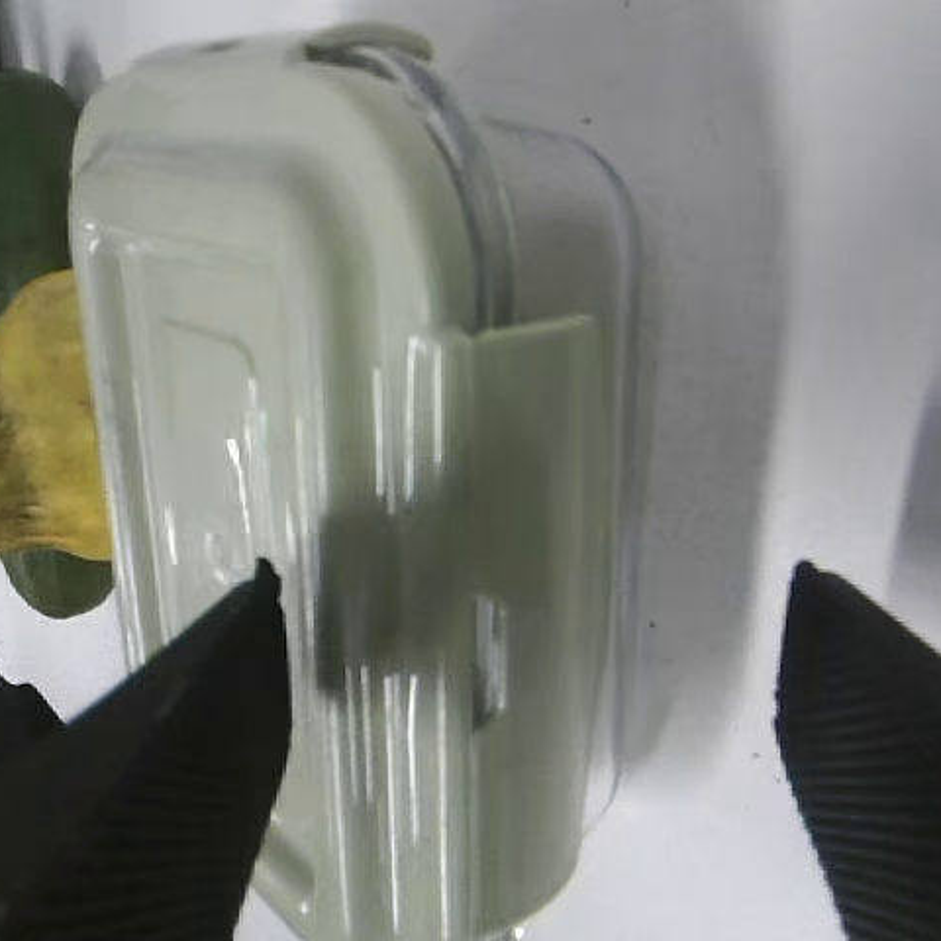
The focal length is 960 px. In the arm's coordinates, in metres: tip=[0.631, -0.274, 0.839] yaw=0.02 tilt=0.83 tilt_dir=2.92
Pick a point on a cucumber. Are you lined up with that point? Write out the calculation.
Cucumber: pixel (12, 151)
Going straight down, the gripper lands at: (532, 636)
Gap right in the image ≈ -0.222 m
Gap up in the image ≈ 0.063 m
Image right, in the arm's axes = (cos(yaw), sin(yaw)) = (cos(0.02), sin(0.02)) = (1.000, 0.020)
Image up, in the arm's axes = (-sin(yaw), cos(yaw)) = (-0.020, 1.000)
Move = gap right × image right + gap up × image up = -0.222 × (1.000, 0.020) + 0.063 × (-0.020, 1.000) = (-0.223, 0.059) m
New position = tip + move = (0.631, -0.274) + (-0.223, 0.059) = (0.408, -0.215) m
Distance to move = √((-0.223)² + 0.059²) = 0.231 m
Lined up (within 0.02 m)? 0.231 ≥ 0.02, so no
